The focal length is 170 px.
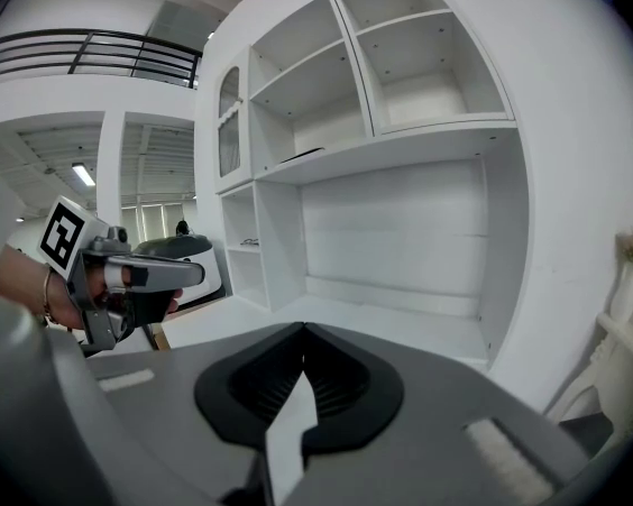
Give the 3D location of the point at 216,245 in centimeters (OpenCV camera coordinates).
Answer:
(-86.1, -5.9, 131.0)

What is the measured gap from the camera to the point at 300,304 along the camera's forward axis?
69.9cm

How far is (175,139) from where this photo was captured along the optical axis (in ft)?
5.81

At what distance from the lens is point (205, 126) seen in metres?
1.11

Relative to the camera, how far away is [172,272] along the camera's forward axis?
0.14m

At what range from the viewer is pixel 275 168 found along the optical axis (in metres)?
0.46

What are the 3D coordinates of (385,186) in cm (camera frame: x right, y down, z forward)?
(23.9, -22.3, 53.6)

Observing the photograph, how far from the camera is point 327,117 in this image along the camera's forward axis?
0.56 metres

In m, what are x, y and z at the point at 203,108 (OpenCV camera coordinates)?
(-1.089, -1.409, 1.106)

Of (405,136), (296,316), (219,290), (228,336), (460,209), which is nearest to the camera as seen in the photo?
(405,136)

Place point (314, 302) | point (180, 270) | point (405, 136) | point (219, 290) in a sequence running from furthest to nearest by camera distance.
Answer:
point (219, 290), point (314, 302), point (405, 136), point (180, 270)

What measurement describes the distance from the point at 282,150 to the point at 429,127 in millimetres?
555

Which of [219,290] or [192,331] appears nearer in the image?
[192,331]

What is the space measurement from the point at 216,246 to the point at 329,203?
44.52 inches

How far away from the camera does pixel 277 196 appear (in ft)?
2.05

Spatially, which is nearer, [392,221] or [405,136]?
[405,136]

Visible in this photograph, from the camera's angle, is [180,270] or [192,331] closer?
[180,270]

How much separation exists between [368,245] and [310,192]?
0.34 m

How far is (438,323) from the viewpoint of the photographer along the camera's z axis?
45.8 centimetres

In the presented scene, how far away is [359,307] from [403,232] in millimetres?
322

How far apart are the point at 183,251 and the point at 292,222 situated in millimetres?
757

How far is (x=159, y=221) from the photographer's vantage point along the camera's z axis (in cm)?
441.4

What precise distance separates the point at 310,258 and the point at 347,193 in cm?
33.8
